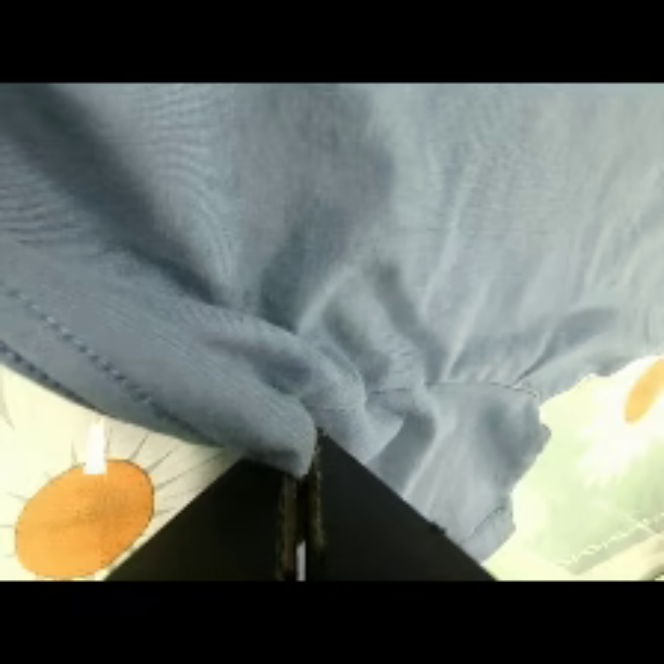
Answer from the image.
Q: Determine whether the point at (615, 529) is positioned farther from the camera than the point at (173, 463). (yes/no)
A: yes
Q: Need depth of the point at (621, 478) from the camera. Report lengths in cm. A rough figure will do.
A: 41 centimeters
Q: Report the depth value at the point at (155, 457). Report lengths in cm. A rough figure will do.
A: 20 centimeters
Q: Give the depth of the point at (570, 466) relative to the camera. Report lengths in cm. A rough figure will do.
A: 36 centimeters
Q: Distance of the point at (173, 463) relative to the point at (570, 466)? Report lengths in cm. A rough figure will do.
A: 24 centimeters
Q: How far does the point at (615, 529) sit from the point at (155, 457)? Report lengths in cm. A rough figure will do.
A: 34 centimeters
